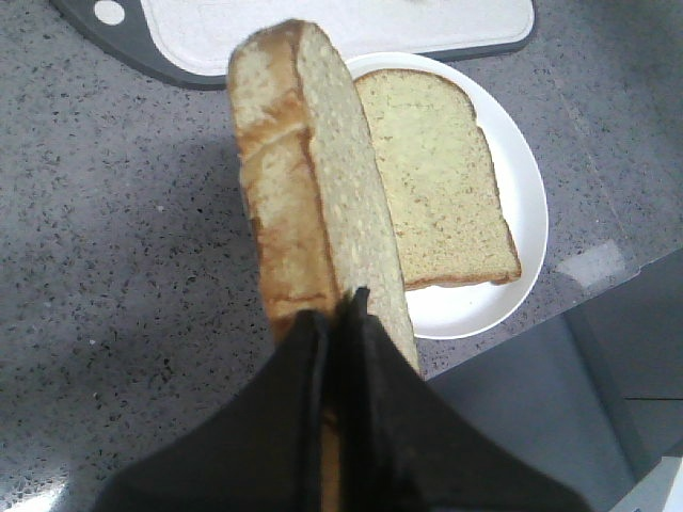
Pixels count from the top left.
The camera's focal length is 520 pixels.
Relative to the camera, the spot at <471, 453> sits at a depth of 7 cm.
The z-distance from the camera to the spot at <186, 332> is 26 cm.
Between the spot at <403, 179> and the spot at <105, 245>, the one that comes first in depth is the spot at <105, 245>.
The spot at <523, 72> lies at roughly 41 cm from the camera.
